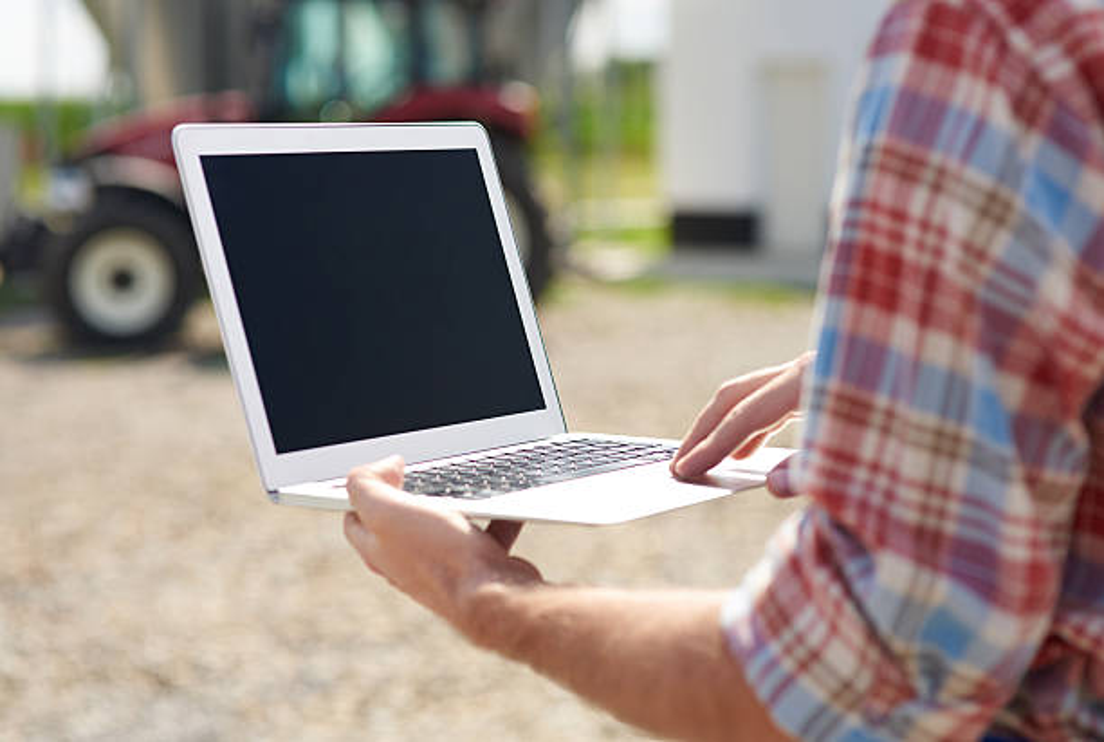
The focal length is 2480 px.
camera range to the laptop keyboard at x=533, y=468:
150 centimeters
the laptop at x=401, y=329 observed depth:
153 centimeters
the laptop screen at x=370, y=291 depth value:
151 centimeters
